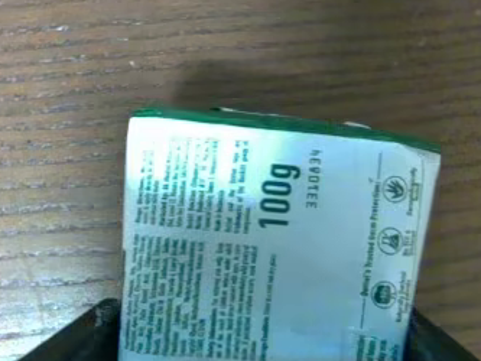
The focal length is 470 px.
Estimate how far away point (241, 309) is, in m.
0.08
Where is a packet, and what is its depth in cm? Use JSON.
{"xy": [279, 201], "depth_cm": 7.7}
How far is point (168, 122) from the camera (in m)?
0.08
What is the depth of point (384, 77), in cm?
11.1
